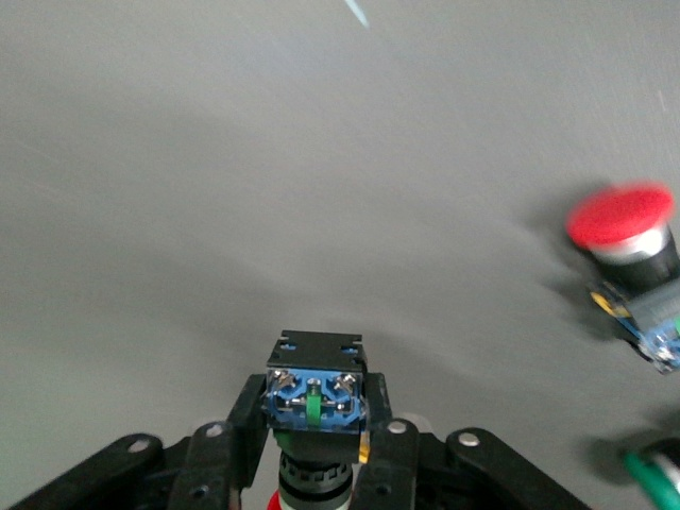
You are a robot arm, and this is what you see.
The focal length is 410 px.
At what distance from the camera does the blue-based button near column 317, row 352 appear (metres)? 0.149 m
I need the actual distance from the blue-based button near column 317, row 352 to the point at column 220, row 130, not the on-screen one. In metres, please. 0.114 m
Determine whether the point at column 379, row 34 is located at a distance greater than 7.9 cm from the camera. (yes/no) yes
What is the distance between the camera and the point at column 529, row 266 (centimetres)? 19.6 cm
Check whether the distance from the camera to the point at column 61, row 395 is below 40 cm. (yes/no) yes
